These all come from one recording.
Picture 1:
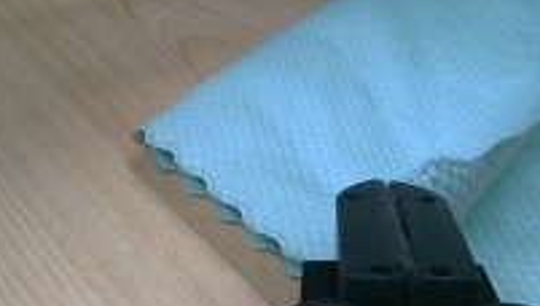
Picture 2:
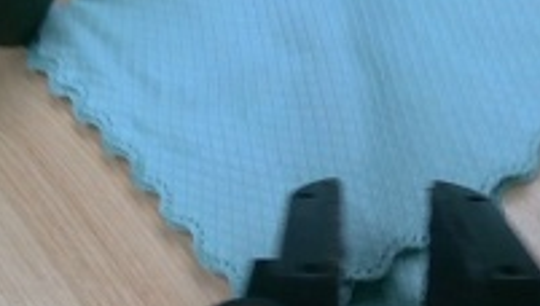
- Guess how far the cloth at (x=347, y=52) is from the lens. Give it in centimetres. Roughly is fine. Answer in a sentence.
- It's 14 cm away.
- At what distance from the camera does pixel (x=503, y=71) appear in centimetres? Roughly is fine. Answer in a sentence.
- Pixel (x=503, y=71) sits about 13 cm away.
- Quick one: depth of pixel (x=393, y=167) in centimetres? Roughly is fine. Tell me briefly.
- About 11 cm from the camera.
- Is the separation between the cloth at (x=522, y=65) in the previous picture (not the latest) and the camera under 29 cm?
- yes
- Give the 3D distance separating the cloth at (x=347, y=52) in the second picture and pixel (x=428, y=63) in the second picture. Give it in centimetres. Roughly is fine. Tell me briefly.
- Approximately 2 cm.
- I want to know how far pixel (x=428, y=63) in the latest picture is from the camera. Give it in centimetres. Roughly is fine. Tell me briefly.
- Roughly 13 cm.
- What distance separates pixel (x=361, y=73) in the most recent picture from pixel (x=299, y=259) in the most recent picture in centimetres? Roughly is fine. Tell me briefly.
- roughly 7 cm
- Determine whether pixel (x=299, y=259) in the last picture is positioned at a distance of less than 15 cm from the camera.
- yes
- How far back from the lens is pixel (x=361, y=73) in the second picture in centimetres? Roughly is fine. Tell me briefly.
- 13 cm or so.
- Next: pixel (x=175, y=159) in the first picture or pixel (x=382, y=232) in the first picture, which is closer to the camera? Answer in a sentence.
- Pixel (x=382, y=232) in the first picture is in front.
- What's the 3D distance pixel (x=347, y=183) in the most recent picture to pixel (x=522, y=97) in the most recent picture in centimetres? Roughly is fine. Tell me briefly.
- approx 4 cm
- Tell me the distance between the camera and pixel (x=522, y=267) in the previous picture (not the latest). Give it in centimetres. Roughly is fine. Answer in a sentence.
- That's 13 cm.
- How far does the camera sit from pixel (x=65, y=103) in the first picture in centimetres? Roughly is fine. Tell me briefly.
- About 20 cm.
